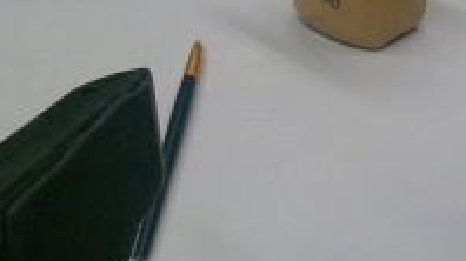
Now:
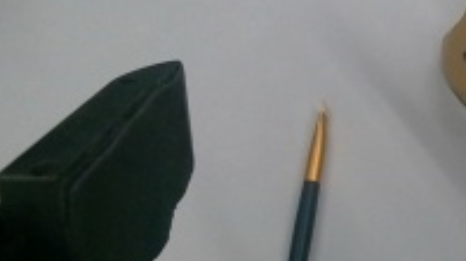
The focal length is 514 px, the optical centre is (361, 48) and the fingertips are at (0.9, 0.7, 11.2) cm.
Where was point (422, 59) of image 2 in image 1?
[282, 16]
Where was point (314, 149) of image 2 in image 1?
[191, 60]
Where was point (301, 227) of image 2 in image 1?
[179, 103]
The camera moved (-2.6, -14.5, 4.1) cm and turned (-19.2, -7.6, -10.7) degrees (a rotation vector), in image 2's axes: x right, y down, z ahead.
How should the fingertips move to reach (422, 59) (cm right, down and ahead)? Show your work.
Same point in image 1: (282, 16)
Lens distortion: small
Without the rotation = (282, 16) rotated by (19.2, 7.6, 10.7) degrees = (372, -175)
Disparity in y = -175 − 59 = -234 px
Pixels from centre = -175 − 48 = -223 px
Depth = (focal length × move down − pixels from centre × move ahead) / disparity = (514 × (-14.5) − (-223) × 4.1) / (-234) = (-7453 − (-914.3)) / (-234) = -6538.7 / (-234) = 27.9 cm
Right of the camera = (x − centre x) × depth / focal length = (422 − 361) × 27.9 / 514 = 3.3 cm
Down from the camera = (y − centre y) × depth / focal length = (59 − 48) × 27.9 / 514 = 0.6 cm
From the fingertips = (right, down, depth) − fingertips = (3.3, 0.6, 27.9) − (0.9, 0.7, 11.2) = (2.4, -0.1, 16.7) cm
Between the fingers? no
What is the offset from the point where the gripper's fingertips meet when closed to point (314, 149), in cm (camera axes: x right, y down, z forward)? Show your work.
Same point in image 1: (191, 60)
Lens distortion: small
Without the rotation = (191, 60) rotated by (19.2, 7.6, 10.7) degrees = (274, -141)
Disparity in y = -141 − 149 = -290 px
Pixels from centre = -141 − 48 = -189 px
Depth = (focal length × move down − pixels from centre × move ahead) / disparity = (514 × (-14.5) − (-189) × 4.1) / (-290) = (-7453 − (-774.9)) / (-290) = -6678.1 / (-290) = 23.0 cm
Right of the camera = (x − centre x) × depth / focal length = (314 − 361) × 23.0 / 514 = -2.1 cm
Down from the camera = (y − centre y) × depth / focal length = (149 − 48) × 23.0 / 514 = 4.5 cm
From the fingertips = (right, down, depth) − fingertips = (-2.1, 4.5, 23.0) − (0.9, 0.7, 11.2) = (-3.0, 3.8, 11.8) cm
Between the fingers? no
